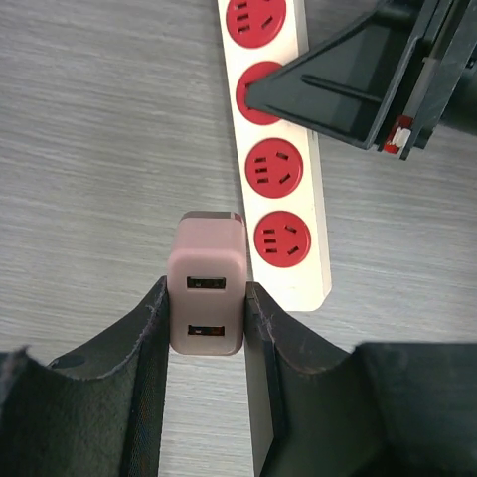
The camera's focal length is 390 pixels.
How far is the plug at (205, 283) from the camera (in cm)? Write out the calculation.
Physical size ≈ 2.6 cm
Opposite edges: (167, 283), (245, 283)
Size in pixels = 245 - 167 = 78 px
Distance from the camera = focal length × physical size / size in pixels = 390 × 2.6 / 78 = 13.0 cm
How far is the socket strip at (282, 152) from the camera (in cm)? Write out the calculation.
Physical size ≈ 4.9 cm
Opposite edges: (239, 158), (318, 148)
Size in pixels = √((318 - 239)² + (158 - 148)²) = 80 px
Distance from the camera = focal length × physical size / size in pixels = 390 × 4.9 / 80 = 23.9 cm
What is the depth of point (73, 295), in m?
0.282
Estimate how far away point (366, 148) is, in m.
0.193
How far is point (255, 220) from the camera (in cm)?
25.0
